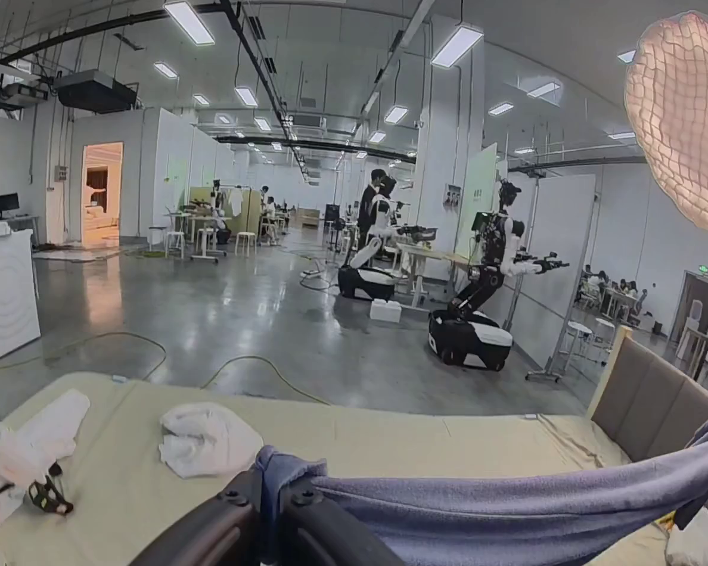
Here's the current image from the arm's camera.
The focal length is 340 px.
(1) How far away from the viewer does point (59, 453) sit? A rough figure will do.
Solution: Estimated at 46 cm.
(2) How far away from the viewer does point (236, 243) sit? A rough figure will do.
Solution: Estimated at 623 cm.
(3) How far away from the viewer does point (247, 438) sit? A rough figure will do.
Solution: Estimated at 70 cm.
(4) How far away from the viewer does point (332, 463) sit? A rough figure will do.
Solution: Estimated at 70 cm.
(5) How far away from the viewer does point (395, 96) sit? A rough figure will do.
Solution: Estimated at 622 cm.
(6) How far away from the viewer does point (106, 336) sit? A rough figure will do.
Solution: Estimated at 201 cm.
